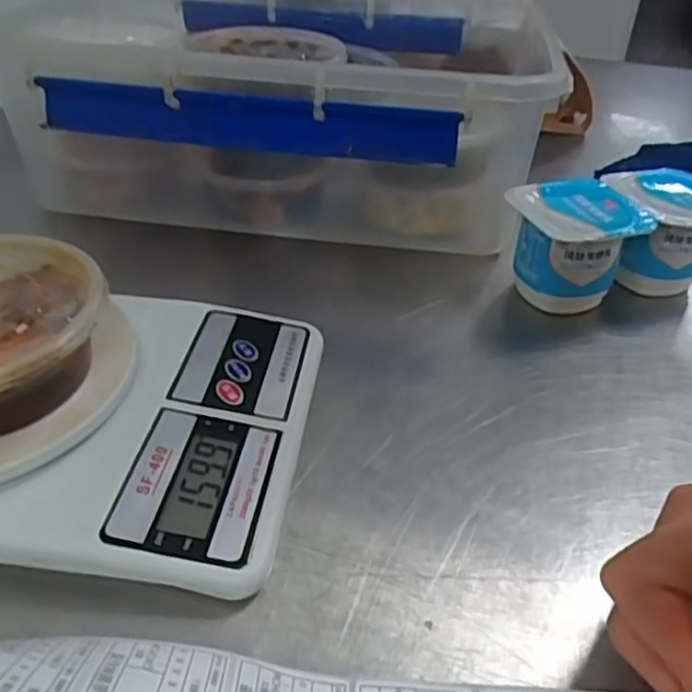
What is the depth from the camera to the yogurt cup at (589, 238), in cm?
39.7
